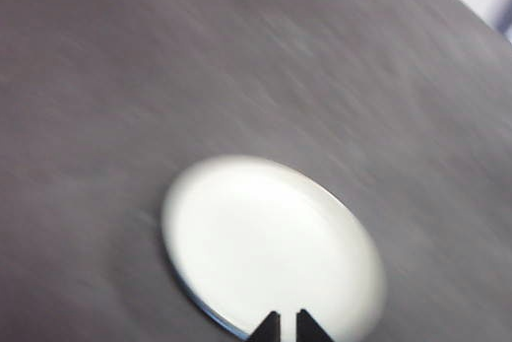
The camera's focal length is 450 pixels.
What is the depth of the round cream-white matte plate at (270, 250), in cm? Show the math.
True size ≈ 24.9 cm
Opposite edges: (173, 182), (369, 329)
Apparent size = √((369 − 173)² + (329 − 182)²) = 245 px
Distance from the camera = focal length × true size ÷ apparent size = 450 × 24.9 ÷ 245 = 45.7 cm
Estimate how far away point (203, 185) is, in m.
0.47
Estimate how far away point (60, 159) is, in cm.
44.1
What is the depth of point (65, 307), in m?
0.36
